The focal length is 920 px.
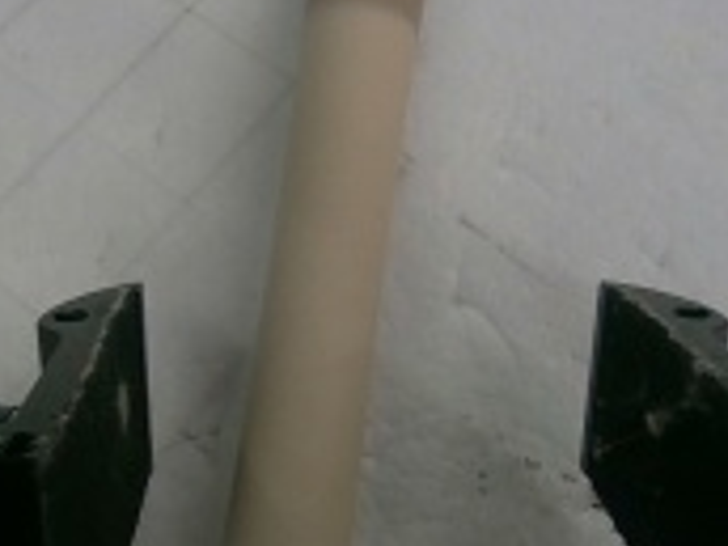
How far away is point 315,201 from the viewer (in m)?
0.119

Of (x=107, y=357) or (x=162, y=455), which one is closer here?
(x=107, y=357)

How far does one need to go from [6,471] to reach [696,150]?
103 mm

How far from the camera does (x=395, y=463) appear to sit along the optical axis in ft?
0.365

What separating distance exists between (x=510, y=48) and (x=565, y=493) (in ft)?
0.206

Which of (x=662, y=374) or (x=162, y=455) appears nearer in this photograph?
(x=662, y=374)

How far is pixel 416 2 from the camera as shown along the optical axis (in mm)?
135

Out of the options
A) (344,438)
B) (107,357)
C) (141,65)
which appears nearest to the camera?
(107,357)

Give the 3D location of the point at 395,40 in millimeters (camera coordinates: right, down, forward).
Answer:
(4, -32, 130)

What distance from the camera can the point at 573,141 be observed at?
130mm

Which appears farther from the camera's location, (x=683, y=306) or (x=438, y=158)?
(x=438, y=158)

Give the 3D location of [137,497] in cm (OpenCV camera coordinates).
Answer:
(-2.5, 2.5, 9.8)

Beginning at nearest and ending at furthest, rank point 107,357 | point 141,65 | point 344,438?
point 107,357 → point 344,438 → point 141,65

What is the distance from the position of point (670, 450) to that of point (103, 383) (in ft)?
0.163

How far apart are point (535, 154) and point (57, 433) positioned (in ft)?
0.271

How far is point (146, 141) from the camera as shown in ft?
0.408

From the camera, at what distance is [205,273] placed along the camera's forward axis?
11.8 cm

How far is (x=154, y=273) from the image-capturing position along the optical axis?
0.386 feet

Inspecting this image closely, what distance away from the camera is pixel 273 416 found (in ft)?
0.352

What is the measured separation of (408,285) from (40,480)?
65 millimetres

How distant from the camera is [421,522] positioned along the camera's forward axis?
0.109 m

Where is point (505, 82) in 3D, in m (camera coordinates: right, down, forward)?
(0.019, -0.026, 0.133)

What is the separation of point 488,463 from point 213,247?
0.145 ft
